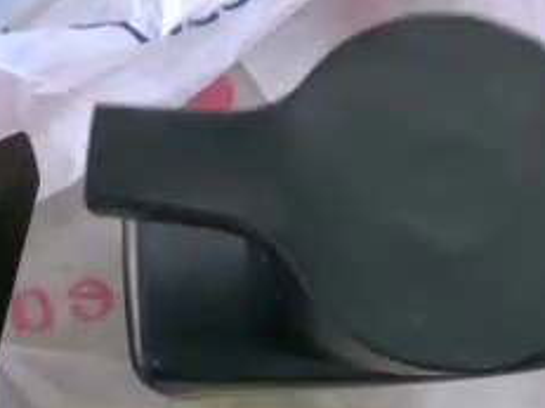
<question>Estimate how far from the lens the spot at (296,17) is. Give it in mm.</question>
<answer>200 millimeters</answer>
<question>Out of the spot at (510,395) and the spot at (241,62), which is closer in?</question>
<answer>The spot at (510,395)</answer>
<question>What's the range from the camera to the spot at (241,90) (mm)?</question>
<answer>202 millimeters</answer>
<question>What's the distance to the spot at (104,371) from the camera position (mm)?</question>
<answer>189 millimeters</answer>
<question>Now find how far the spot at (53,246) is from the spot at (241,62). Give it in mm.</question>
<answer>68 millimeters</answer>
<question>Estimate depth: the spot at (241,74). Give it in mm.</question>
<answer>203 millimeters</answer>
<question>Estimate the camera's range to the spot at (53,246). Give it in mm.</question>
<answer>192 millimeters</answer>
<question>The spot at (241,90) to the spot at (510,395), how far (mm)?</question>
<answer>99 millimeters</answer>
